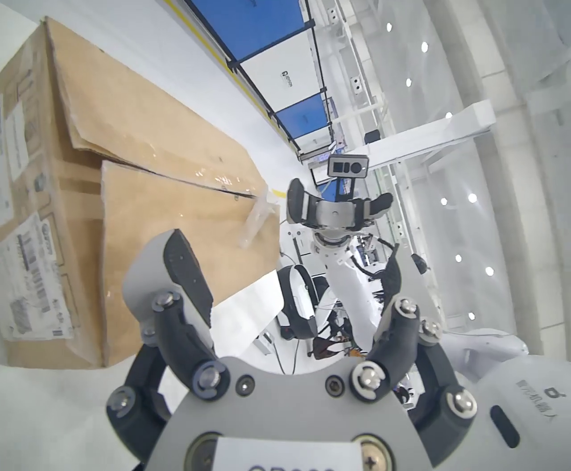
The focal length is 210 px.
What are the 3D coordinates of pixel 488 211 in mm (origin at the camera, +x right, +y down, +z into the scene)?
(4284, -531, 4408)

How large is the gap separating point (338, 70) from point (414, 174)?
347.3cm

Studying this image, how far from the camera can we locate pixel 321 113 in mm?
4299

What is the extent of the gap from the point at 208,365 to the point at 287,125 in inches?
195.24

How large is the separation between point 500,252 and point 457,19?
15.321ft

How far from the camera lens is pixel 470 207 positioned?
4.821 metres

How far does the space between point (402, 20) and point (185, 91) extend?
237.29 inches

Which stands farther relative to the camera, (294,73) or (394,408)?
(294,73)

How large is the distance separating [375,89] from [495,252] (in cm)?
501.6

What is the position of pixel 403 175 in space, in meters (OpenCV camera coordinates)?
(3.341, -1.768, 6.230)

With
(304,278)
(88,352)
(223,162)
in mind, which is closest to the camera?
(88,352)

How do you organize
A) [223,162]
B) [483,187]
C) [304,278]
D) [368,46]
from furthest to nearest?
[368,46] > [483,187] > [304,278] > [223,162]

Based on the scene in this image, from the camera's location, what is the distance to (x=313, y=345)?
2543mm

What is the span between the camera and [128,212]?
13.7cm

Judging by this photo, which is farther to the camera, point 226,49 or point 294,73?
point 294,73

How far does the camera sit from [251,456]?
44 millimetres

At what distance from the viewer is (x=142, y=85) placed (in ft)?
0.635

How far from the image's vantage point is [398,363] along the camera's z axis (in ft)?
0.211

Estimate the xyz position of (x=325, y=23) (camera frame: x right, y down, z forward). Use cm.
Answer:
(80.7, -497.0, 468.9)

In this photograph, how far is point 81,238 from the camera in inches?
4.83

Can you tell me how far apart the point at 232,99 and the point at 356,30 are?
5.149 meters

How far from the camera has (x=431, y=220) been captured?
5.936 metres
